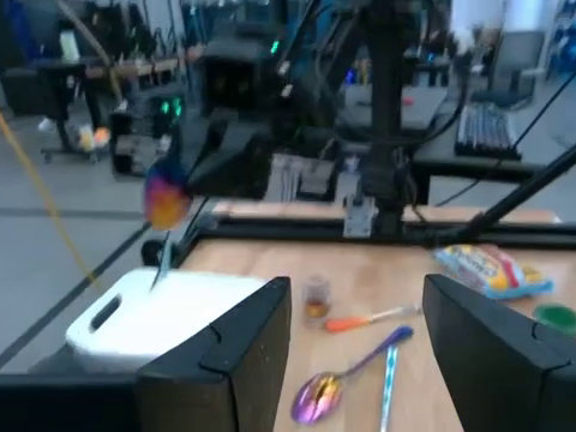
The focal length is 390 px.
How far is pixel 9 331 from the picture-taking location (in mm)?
1883

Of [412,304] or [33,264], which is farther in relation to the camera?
[33,264]

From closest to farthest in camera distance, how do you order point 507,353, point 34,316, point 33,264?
point 507,353 < point 34,316 < point 33,264

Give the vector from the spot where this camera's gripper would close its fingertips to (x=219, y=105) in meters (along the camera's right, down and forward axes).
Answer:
(-0.072, -0.107, 0.203)

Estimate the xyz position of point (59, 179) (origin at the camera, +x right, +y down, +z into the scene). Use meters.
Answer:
(-2.098, -0.337, 3.745)

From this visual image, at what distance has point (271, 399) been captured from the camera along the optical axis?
83 millimetres

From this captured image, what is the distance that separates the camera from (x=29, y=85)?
402.5cm

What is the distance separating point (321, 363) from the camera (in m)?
0.470

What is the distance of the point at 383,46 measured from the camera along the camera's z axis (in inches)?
21.36

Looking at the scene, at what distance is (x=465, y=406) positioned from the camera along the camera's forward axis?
80mm

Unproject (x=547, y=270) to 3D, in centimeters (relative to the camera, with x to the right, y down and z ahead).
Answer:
(42.7, 9.0, 60.1)

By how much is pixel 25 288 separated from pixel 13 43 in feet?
10.025

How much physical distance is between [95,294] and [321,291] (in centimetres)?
192.8

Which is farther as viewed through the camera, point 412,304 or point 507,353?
point 412,304

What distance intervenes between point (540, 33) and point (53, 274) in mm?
4333

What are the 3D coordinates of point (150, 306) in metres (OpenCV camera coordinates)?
(-0.175, 0.117, 0.513)

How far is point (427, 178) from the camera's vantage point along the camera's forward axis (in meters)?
0.937

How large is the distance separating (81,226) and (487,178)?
2.745 m

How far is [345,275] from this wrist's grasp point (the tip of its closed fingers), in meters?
0.534

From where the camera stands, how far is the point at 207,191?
0.255 metres

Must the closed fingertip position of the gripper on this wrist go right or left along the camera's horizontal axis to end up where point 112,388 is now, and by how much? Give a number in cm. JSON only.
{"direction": "left", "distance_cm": 3.5}

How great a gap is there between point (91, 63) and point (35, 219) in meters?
1.696

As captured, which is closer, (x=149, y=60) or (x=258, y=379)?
(x=258, y=379)

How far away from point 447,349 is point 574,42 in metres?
5.272

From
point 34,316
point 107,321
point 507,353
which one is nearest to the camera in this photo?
point 507,353

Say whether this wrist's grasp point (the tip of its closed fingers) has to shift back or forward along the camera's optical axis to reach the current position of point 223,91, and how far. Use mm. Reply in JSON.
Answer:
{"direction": "forward", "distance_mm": 197}

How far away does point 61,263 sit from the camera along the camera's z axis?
2.408 m
